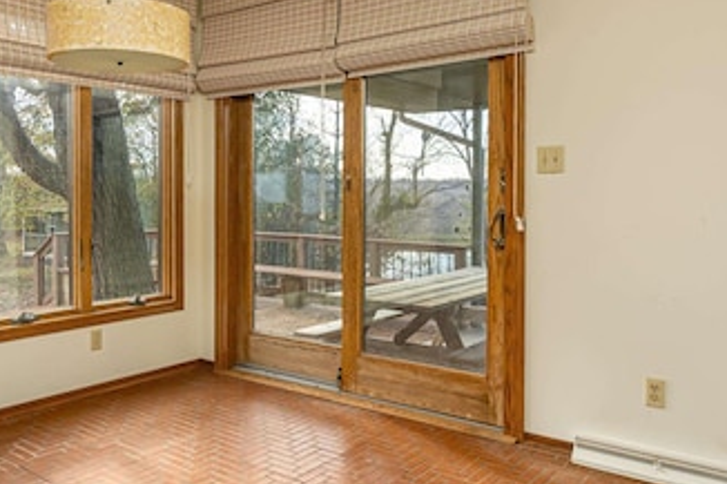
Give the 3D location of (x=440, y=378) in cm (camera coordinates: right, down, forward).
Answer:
(42, 77, 380)

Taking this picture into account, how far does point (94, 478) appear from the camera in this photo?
2.86m

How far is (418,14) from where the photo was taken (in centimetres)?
364

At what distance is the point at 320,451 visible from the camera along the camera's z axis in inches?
129

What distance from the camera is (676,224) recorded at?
3.10 metres

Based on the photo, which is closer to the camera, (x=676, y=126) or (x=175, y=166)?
(x=676, y=126)

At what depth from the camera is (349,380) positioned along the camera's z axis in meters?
4.16

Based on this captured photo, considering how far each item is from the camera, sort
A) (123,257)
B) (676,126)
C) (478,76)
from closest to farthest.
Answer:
(676,126)
(478,76)
(123,257)

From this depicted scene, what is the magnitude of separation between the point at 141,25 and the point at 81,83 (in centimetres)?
214

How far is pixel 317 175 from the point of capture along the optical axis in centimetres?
437

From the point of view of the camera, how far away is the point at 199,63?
15.2 feet

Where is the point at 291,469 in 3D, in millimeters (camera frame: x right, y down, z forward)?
(-345, 1056, 3043)

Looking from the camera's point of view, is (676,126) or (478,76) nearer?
(676,126)

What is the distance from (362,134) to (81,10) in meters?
2.21

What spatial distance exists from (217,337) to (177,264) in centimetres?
61

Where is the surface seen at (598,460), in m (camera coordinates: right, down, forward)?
(1.08, 1.02, 3.20)

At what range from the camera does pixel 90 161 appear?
4031 mm

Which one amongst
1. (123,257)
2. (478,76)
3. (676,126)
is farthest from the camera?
(123,257)

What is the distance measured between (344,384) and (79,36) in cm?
276

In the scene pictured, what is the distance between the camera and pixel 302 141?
4.45 metres

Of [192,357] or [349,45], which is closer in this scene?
[349,45]

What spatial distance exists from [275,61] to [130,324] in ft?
6.52

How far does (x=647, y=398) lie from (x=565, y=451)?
1.58 feet
